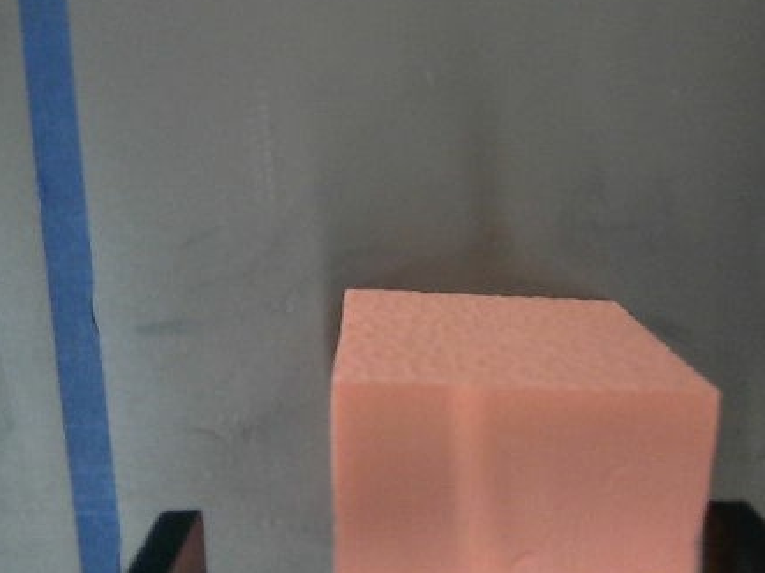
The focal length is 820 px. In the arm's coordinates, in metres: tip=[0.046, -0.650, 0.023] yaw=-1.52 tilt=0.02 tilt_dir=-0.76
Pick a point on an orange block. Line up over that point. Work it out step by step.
Orange block: pixel (522, 439)
Going straight down, the gripper lands at: (448, 524)
Gap right in the picture ≈ 0.009 m
Gap up in the picture ≈ 0.029 m
Picture right, in the arm's axes = (cos(yaw), sin(yaw)) = (cos(-1.52), sin(-1.52)) = (0.051, -0.999)
Picture up, in the arm's axes = (-sin(yaw), cos(yaw)) = (0.999, 0.051)
Move = gap right × picture right + gap up × picture up = 0.009 × (0.051, -0.999) + 0.029 × (0.999, 0.051) = (0.029, -0.008) m
Goal = tip + move = (0.046, -0.650) + (0.029, -0.008) = (0.075, -0.658) m
Distance to move = √(0.029² + (-0.008)²) = 0.030 m
Lined up before the move (within 0.02 m)? 0.030 ≥ 0.02, so no
